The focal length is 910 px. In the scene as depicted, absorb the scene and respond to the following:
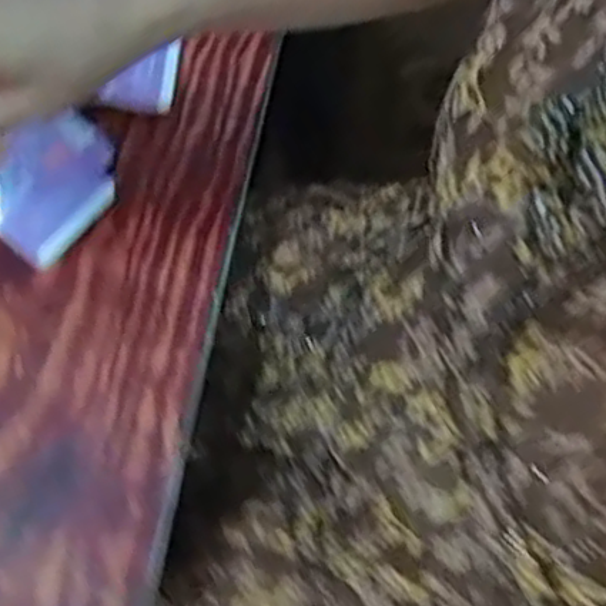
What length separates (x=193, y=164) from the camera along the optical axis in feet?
1.781

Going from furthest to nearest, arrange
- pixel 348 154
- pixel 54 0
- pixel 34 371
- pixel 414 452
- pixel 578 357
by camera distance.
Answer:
pixel 348 154 > pixel 34 371 > pixel 54 0 > pixel 414 452 > pixel 578 357

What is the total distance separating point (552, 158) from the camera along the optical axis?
254 millimetres

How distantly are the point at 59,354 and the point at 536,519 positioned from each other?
30.8 centimetres

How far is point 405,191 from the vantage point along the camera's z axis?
0.572 m

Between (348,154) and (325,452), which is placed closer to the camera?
(325,452)

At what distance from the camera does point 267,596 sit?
47.0cm

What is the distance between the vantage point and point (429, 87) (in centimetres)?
83.7

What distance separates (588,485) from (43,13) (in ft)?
1.046

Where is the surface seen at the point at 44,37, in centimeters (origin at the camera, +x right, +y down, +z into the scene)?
(-11.5, -11.8, 40.0)

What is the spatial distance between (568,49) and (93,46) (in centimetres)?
22.2

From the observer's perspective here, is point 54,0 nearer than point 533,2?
No

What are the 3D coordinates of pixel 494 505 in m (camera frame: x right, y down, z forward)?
(0.053, 0.057, 0.259)

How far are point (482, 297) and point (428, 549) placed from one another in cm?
15.8

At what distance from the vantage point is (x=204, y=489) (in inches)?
21.83

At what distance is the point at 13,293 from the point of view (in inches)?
19.70

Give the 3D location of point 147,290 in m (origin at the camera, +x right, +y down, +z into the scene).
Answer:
(-0.087, -0.007, 0.504)

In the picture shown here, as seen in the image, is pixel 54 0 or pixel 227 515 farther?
pixel 227 515

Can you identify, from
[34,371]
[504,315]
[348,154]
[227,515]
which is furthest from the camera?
[348,154]

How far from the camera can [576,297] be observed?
0.766 feet

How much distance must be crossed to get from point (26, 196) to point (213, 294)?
12.3cm

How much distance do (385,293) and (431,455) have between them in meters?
0.087

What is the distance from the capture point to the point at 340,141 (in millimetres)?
961
